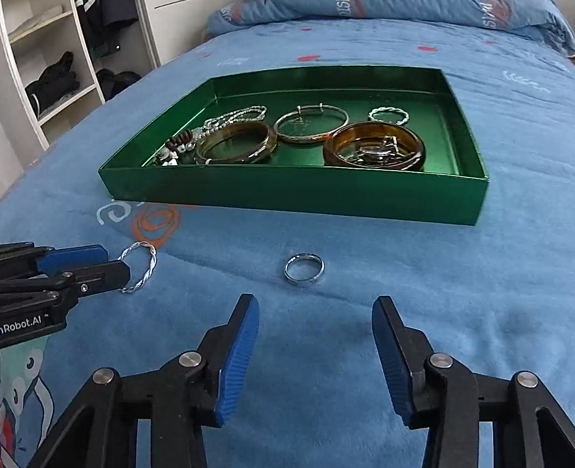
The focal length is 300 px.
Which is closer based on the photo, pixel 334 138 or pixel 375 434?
pixel 375 434

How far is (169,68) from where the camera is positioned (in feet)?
2.31

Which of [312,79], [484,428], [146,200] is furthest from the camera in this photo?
[312,79]

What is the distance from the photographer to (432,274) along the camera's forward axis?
0.14 m

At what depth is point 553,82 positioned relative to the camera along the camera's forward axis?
342mm

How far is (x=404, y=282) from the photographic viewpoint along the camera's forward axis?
141 mm

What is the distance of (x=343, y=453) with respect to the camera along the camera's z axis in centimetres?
9.3

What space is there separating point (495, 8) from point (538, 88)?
730 millimetres

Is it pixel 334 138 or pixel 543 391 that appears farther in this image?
pixel 334 138

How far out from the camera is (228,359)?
8.1 centimetres

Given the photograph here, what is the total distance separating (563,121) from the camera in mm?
236

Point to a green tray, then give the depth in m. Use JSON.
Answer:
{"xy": [288, 188], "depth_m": 0.181}

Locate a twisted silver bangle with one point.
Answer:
(140, 266)

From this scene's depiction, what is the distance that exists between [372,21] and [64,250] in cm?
109.4

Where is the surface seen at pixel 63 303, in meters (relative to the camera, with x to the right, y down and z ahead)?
(-0.114, 0.036, 0.119)

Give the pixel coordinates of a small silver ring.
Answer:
(304, 269)

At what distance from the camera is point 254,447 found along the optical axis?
0.10 meters

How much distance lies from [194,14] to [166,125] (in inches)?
58.55

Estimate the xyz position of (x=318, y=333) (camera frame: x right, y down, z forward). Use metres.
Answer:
(0.013, 0.045, 0.132)

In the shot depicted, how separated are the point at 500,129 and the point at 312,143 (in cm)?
19.0
